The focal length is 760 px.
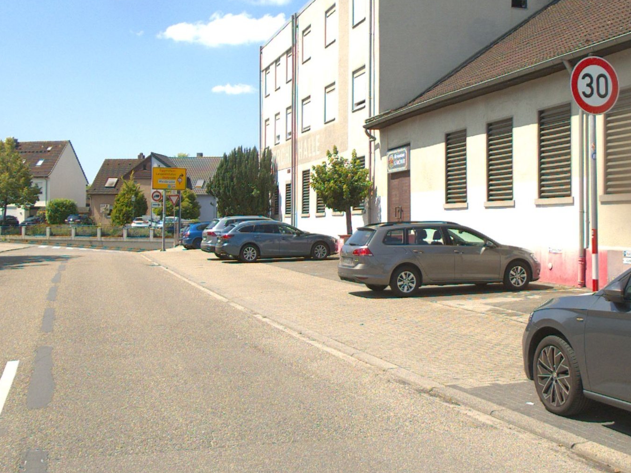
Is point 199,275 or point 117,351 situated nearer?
point 117,351

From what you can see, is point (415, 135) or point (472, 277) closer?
point (472, 277)

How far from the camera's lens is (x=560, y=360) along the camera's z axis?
6208mm

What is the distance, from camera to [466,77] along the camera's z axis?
2448 cm

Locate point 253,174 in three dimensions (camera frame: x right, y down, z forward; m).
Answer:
(-3.35, -3.18, 41.08)

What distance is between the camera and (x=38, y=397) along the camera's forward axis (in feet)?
21.9

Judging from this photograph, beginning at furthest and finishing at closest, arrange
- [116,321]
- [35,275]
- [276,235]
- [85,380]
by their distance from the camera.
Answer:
[276,235] → [35,275] → [116,321] → [85,380]

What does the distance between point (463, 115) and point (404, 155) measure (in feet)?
13.4

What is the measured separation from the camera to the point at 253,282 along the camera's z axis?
62.8 ft

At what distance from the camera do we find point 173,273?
23449 mm

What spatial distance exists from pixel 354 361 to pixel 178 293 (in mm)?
8844

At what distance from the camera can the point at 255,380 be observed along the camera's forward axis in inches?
295

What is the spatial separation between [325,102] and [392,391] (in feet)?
91.5

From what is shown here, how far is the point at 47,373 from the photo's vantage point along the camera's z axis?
7.70 meters

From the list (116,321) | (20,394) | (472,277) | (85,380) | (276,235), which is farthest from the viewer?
(276,235)

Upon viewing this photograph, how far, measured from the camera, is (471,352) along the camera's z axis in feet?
29.6

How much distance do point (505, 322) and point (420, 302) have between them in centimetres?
298

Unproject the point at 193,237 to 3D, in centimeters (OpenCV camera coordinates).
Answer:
(-692, 4, 4316)

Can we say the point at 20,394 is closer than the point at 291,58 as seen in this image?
Yes

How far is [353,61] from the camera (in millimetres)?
30616

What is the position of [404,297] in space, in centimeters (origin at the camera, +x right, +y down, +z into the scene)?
(179, 116, 1528)

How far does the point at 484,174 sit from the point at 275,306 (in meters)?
9.18

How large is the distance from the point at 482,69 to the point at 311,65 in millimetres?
13452
